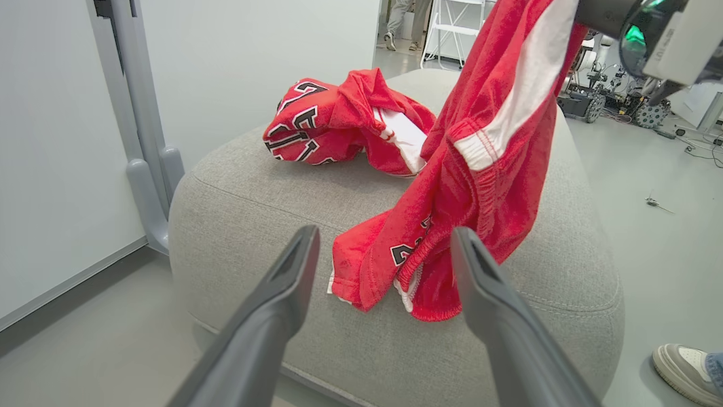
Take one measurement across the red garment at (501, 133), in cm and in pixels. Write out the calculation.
Real span ≈ 21.7 cm
Edges: (397, 287), (575, 24)
Span in the image = √((575 − 397)² + (287 − 24)²) = 318 px
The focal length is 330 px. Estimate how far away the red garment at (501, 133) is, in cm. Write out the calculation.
Depth = focal length × real span / span in the image = 330 × 21.7 / 318 = 22.5 cm
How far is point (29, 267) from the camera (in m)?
0.478
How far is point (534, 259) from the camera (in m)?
0.319
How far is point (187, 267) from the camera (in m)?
0.419
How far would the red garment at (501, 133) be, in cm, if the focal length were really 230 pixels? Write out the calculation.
Depth = focal length × real span / span in the image = 230 × 21.7 / 318 = 15.7 cm
